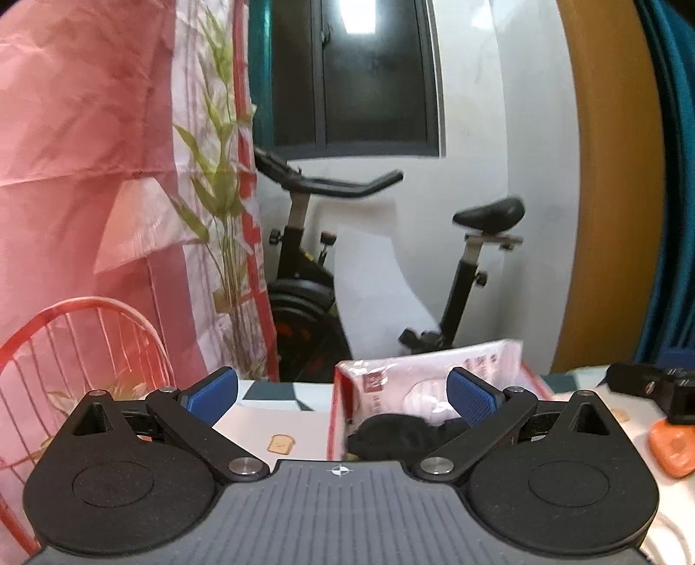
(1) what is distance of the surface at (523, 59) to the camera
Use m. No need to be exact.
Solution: 0.77 m.
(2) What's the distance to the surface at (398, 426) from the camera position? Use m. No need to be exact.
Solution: 0.42 m.
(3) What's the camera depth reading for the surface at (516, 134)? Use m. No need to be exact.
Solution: 0.98 m.
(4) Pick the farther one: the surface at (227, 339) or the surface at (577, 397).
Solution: The surface at (227, 339).
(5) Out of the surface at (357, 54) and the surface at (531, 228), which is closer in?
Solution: The surface at (531, 228).
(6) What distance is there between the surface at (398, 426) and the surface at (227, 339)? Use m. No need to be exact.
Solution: 0.46 m.
